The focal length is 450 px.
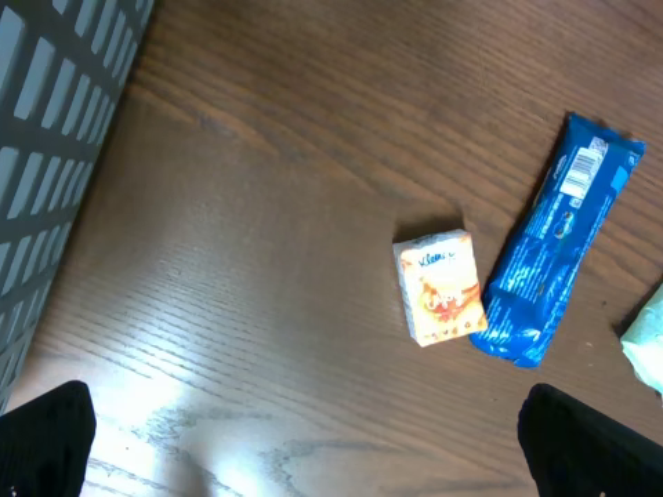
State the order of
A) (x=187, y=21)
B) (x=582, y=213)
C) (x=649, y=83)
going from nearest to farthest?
(x=187, y=21), (x=582, y=213), (x=649, y=83)

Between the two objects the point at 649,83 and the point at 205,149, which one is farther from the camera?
the point at 649,83

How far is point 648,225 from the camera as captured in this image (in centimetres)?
38.2

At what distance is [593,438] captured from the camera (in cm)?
7.4

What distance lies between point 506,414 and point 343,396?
13.9cm

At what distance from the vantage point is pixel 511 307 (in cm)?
34.1

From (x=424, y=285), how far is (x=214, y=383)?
169 millimetres

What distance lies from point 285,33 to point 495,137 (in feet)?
0.57

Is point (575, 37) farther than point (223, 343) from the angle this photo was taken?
Yes

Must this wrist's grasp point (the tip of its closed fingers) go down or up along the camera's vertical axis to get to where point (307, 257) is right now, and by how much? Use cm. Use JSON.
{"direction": "up", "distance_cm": 2.7}

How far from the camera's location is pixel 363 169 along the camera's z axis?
33.2cm

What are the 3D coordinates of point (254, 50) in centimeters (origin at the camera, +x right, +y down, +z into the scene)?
(-5.4, -13.8, 30.9)

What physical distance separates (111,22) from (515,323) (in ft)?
1.04

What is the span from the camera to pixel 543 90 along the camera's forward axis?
1.156 ft

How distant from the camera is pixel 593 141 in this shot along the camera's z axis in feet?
1.09

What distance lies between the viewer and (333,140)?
32.5cm

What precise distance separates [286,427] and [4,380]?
7.52 inches

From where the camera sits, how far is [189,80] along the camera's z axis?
30.2cm

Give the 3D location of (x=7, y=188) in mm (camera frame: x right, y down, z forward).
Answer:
(-112, -21, 147)

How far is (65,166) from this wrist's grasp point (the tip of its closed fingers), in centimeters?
17.3

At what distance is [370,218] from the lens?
1.104ft

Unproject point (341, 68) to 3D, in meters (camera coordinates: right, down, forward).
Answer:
(0.007, -0.129, 0.321)

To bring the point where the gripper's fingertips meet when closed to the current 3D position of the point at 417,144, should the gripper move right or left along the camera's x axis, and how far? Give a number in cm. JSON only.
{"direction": "right", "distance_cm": 7.0}

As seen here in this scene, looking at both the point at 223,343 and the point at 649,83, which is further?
the point at 649,83

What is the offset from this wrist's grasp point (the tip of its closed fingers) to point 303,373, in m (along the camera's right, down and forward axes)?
(-0.015, 0.061, 0.244)

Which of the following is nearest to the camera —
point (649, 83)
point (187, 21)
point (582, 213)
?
point (187, 21)

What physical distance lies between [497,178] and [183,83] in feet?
0.80
